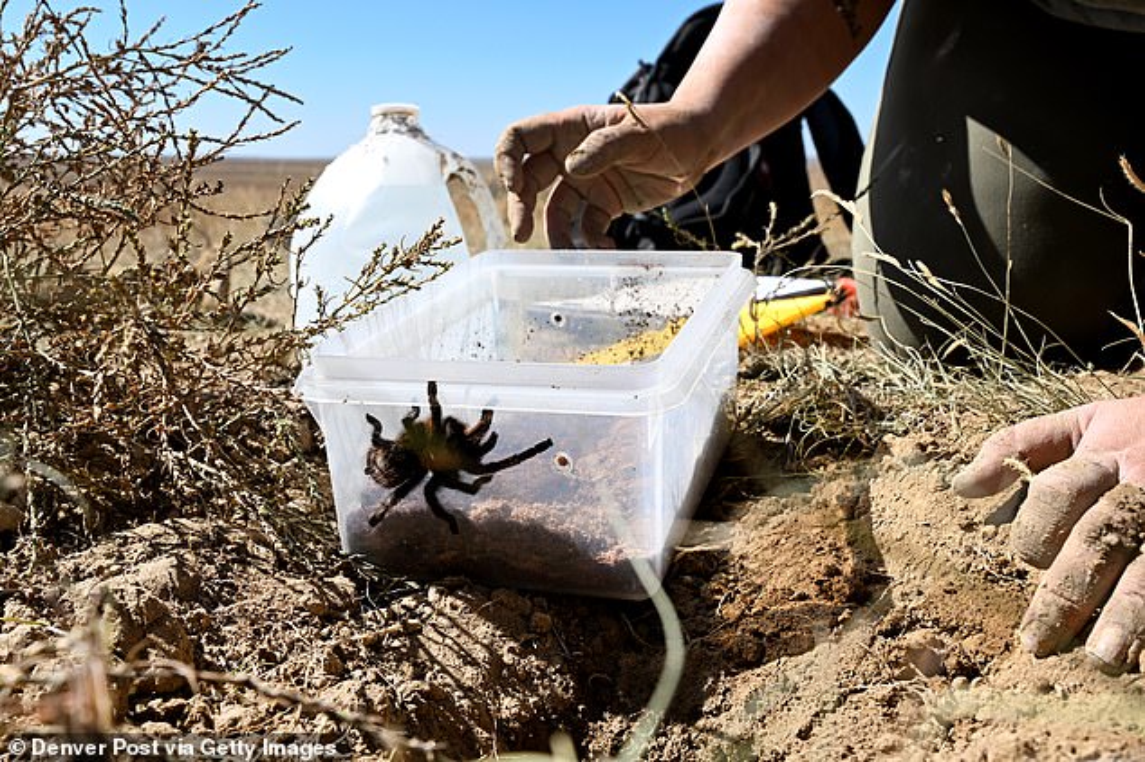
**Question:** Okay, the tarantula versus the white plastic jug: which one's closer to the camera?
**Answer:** The tarantula.

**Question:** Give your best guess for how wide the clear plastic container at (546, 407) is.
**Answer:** 201 mm.

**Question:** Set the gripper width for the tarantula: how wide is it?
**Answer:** 72 mm.

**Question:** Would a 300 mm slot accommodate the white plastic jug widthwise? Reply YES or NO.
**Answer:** YES.

